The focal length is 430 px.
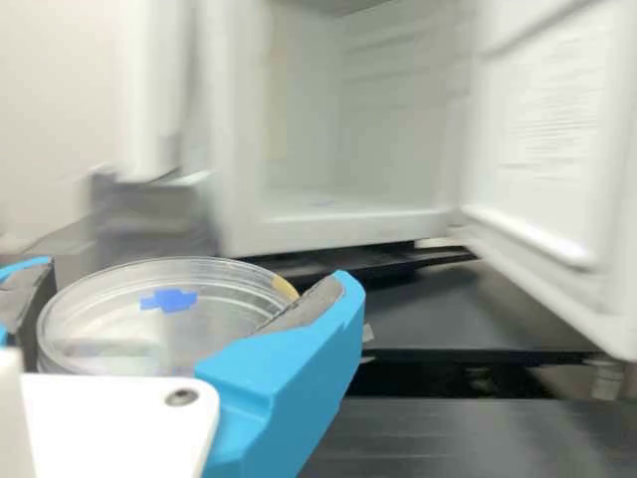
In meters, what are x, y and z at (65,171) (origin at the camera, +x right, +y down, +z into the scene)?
(-0.590, -0.154, 1.006)

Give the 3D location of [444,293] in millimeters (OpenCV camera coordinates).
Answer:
(123, 55, 439)

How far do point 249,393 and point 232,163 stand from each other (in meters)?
0.33

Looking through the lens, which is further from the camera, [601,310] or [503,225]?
[503,225]

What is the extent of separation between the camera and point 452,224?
0.56 meters

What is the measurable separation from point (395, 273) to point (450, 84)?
25.7cm

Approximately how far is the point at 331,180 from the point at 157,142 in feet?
1.44

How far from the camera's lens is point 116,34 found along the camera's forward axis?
3.122 ft

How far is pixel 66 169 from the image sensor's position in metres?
1.00

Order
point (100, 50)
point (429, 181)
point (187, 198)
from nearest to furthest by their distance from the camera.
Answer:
point (187, 198) < point (429, 181) < point (100, 50)

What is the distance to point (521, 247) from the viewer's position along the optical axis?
377 mm

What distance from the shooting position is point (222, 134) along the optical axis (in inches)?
14.70

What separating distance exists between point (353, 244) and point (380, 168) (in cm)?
22.5

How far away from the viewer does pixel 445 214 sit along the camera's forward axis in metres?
0.55

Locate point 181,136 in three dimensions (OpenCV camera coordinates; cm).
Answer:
(-13.5, -9.8, 41.7)

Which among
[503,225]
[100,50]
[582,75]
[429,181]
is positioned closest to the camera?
[582,75]

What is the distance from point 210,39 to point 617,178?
30.7 centimetres

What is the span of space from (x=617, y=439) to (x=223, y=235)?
313 mm

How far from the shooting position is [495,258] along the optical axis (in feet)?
1.45

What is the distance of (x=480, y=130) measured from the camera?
0.51 meters

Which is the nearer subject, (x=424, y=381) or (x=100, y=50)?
(x=424, y=381)

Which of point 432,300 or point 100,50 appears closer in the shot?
point 432,300

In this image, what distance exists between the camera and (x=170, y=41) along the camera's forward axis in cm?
35.1
